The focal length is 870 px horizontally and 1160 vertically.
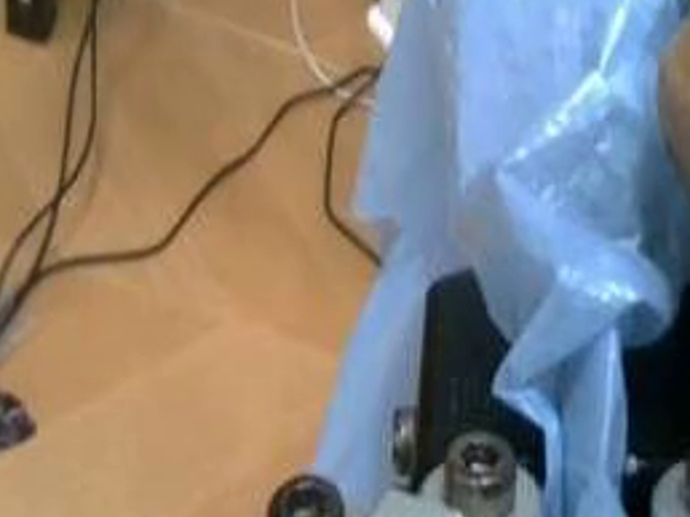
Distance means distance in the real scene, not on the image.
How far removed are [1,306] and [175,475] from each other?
0.247 metres

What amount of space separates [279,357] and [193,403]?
11.3 centimetres

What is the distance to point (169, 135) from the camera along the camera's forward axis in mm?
1235

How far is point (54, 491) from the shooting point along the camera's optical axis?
969mm

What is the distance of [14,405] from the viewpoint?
99.9 cm

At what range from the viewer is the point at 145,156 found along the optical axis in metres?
1.209

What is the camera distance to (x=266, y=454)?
1.033 meters

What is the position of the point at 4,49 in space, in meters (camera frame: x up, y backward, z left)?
(0.210, -1.246, 0.449)

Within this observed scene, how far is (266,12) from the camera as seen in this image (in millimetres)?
1398

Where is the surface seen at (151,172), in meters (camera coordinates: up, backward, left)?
(0.084, -1.197, 0.248)

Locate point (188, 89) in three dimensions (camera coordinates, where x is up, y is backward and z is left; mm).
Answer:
(179, -1283, 215)

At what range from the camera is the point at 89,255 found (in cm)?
111.7

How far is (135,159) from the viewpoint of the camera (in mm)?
1202

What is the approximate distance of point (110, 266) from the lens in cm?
111.4

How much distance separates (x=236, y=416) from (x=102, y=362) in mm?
157
